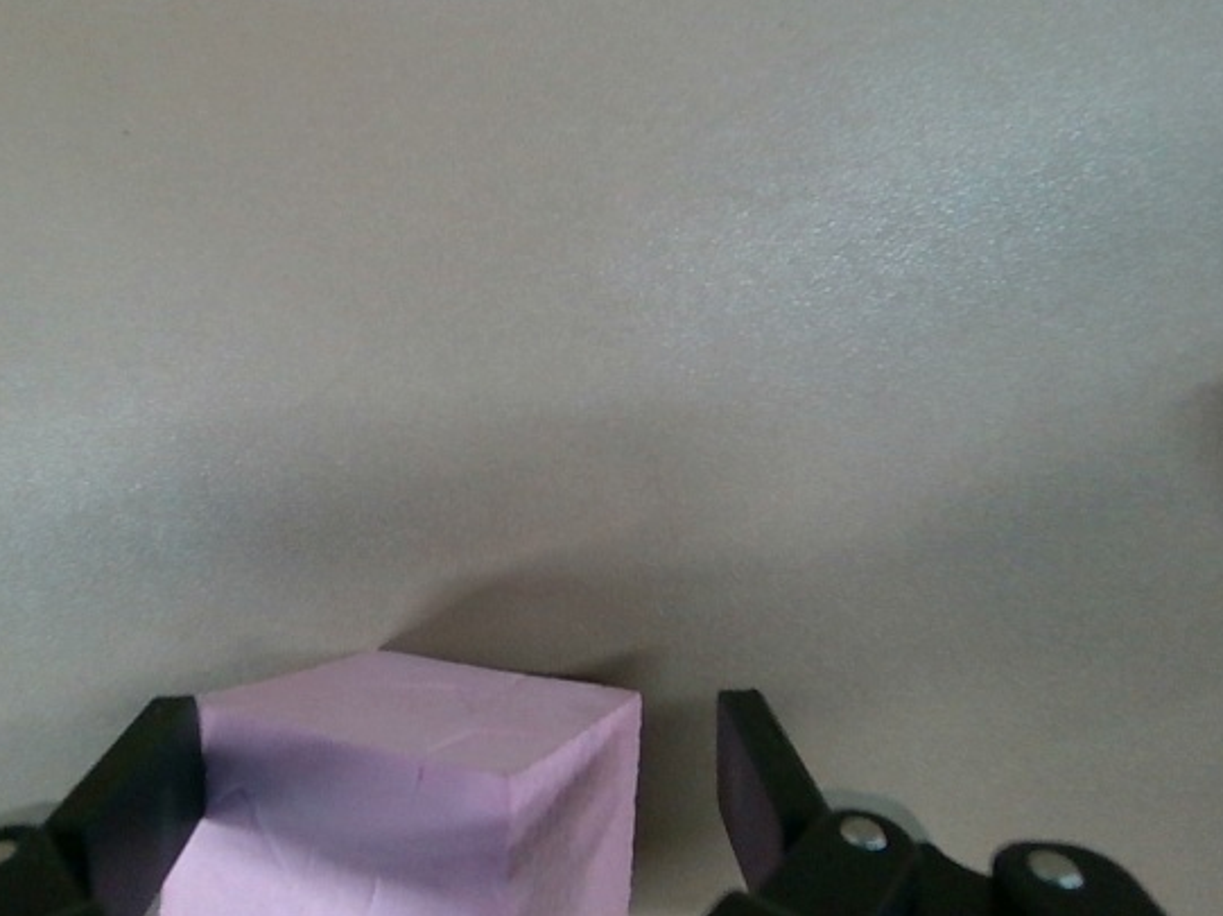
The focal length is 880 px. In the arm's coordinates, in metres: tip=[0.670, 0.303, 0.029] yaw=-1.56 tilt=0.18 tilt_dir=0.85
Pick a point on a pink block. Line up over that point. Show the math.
Pink block: pixel (414, 790)
Where the gripper would land: (462, 704)
Offset right in the image ~ 0.000 m
Offset up in the image ~ 0.000 m
Image right, in the arm's axes = (cos(yaw), sin(yaw)) = (cos(-1.56), sin(-1.56)) = (0.011, -1.000)
Image up, in the arm's axes = (-sin(yaw), cos(yaw)) = (1.000, 0.011)
Move = offset right * image right + offset up * image up = 0.000 * (0.011, -1.000) + 0.000 * (1.000, 0.011) = (0.000, 0.000) m
Goal = tip + move = (0.670, 0.303) + (0.000, 0.000) = (0.670, 0.303) m
Length of the move = sqrt(0.000**2 + 0.000**2) = 0.000 m
Lined up before the move (within 0.02 m)? 0.000 < 0.02, so yes
